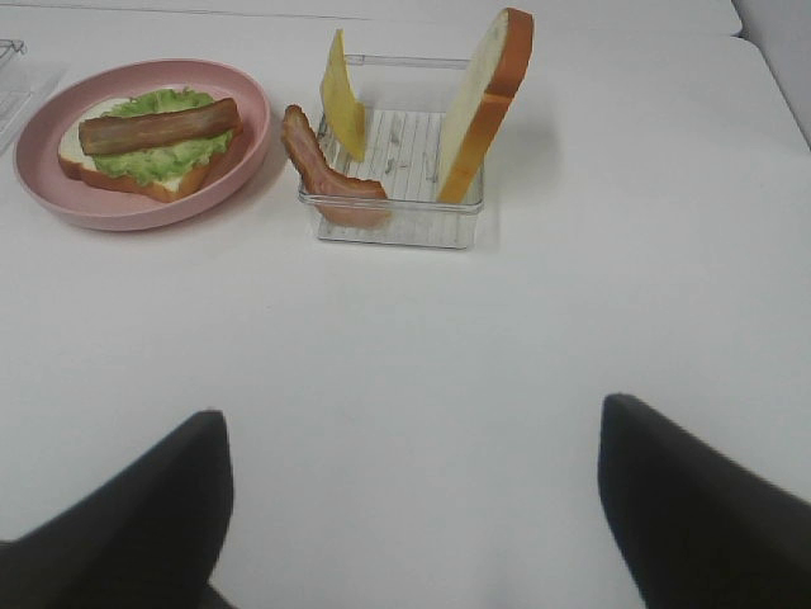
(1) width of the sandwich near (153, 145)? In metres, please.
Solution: 0.122 m or so.
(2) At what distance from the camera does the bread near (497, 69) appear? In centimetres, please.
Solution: Around 41.8 cm.
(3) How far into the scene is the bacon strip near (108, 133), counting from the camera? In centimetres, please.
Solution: Roughly 51.9 cm from the viewpoint.
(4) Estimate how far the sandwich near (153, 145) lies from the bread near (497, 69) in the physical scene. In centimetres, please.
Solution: roughly 28.3 cm
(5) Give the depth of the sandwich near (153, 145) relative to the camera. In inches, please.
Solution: 20.3 in from the camera.
